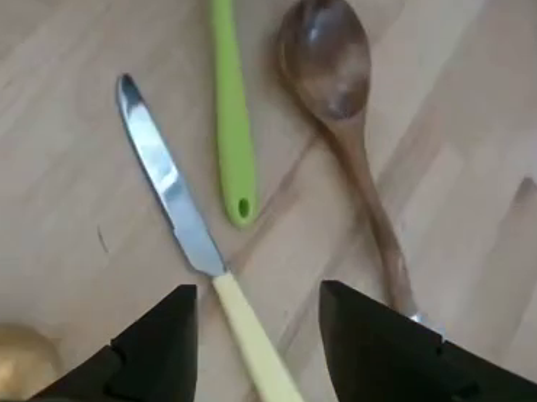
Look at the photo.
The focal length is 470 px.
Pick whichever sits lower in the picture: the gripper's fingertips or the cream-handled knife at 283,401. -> the cream-handled knife at 283,401
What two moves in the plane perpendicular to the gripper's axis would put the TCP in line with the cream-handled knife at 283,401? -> 2.7 cm to the right, then 11.8 cm down
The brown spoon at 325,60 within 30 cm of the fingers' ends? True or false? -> true
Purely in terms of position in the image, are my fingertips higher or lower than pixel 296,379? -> higher
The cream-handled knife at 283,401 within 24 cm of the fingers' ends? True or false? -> true
